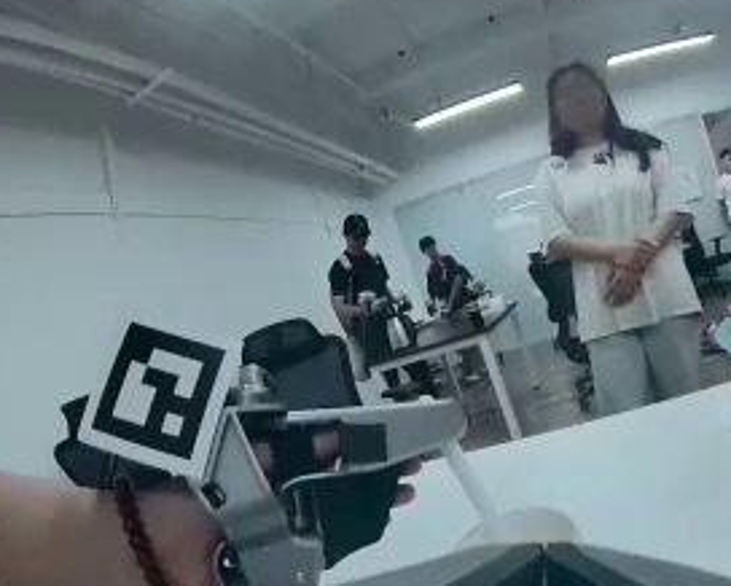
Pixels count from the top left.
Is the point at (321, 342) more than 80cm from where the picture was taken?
yes
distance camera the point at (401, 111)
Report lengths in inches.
205.4in
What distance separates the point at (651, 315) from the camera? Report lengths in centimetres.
96.2cm
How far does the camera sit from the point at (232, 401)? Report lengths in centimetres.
19.0cm
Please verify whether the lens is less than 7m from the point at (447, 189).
yes
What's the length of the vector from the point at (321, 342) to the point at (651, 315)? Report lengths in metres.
1.252m
